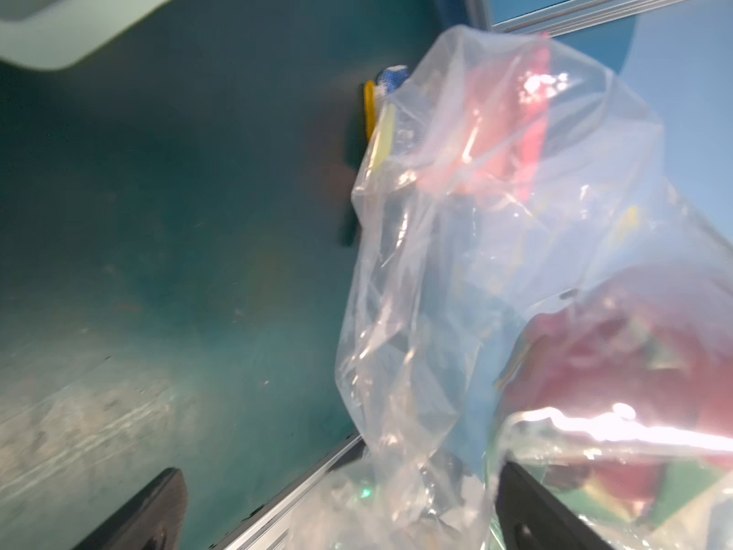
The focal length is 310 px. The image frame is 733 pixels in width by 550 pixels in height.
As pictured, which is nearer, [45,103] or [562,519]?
[562,519]

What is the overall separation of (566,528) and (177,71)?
26.6 cm

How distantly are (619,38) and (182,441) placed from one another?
2.849 feet

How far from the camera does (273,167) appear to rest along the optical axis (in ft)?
0.89

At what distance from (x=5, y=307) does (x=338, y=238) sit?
287 millimetres

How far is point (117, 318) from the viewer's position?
167 millimetres

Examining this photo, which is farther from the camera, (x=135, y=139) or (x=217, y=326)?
(x=217, y=326)

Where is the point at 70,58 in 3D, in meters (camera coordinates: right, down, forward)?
(-0.088, -0.060, 0.087)

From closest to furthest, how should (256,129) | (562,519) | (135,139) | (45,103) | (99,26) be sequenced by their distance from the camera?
(562,519) < (99,26) < (45,103) < (135,139) < (256,129)

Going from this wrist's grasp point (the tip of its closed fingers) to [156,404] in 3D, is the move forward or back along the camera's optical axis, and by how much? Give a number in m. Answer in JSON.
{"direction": "forward", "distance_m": 0.099}

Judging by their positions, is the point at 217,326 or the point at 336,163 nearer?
the point at 217,326

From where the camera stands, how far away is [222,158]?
224 millimetres

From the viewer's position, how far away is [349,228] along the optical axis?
399mm

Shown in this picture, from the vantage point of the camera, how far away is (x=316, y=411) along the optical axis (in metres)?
0.36

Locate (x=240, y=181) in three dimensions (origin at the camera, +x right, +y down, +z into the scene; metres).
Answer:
(-0.101, -0.069, 0.239)

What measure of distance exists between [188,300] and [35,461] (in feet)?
0.36

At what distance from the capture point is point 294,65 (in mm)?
285

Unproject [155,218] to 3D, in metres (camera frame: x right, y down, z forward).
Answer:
(-0.133, -0.033, 0.183)

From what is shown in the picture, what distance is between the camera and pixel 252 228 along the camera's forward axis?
25.3 centimetres

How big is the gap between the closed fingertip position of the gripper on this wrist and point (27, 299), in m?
0.17

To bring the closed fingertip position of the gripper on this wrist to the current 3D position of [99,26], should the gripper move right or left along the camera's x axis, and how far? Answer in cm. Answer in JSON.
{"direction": "left", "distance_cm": 7.5}

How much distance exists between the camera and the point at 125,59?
16.5 cm

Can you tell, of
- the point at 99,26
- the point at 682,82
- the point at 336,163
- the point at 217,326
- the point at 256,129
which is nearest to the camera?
the point at 99,26

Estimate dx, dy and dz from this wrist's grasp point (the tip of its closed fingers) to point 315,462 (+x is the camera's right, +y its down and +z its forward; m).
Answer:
(-0.057, 0.166, 0.281)

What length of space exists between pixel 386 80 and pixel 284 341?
0.34 meters

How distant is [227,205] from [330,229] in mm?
144

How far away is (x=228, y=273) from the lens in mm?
236
